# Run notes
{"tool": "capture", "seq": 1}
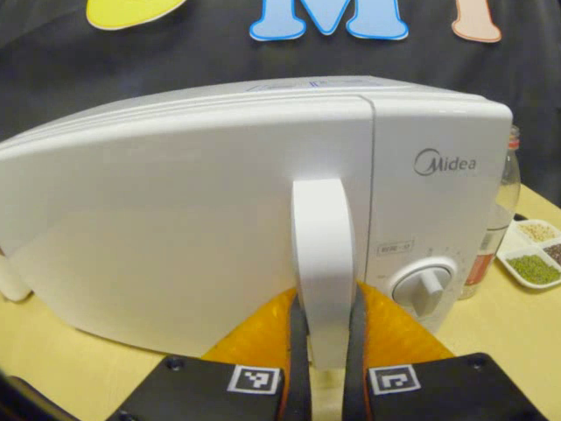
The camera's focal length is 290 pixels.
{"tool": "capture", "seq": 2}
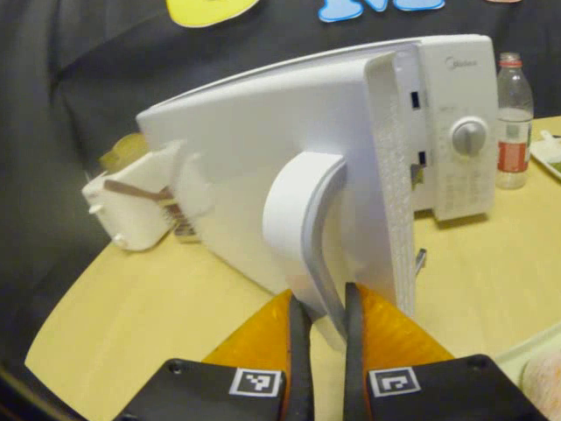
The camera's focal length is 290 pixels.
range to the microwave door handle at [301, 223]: 9 cm
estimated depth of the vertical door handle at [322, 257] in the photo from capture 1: 10 cm
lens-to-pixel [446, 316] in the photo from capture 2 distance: 23 cm
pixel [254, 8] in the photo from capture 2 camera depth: 58 cm
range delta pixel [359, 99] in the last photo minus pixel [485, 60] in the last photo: -9 cm
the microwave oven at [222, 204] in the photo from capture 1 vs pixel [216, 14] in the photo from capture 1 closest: the microwave oven at [222, 204] in the photo from capture 1
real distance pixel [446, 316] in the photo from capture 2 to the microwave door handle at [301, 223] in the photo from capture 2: 24 cm
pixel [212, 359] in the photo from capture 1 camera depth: 9 cm
